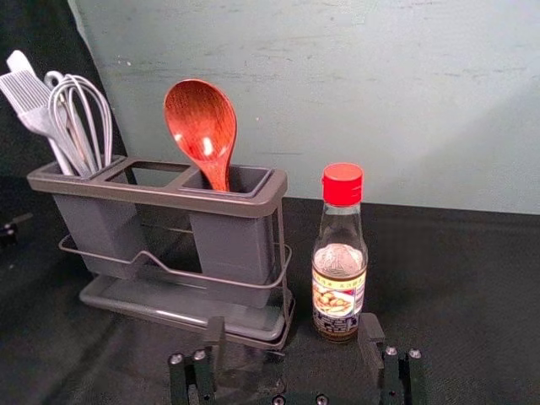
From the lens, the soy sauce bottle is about 27.5 centimetres away.
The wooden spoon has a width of 7.3 centimetres.
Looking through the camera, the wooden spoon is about 28.2 centimetres away.
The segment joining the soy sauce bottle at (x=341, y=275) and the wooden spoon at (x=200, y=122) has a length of 17.4 centimetres.
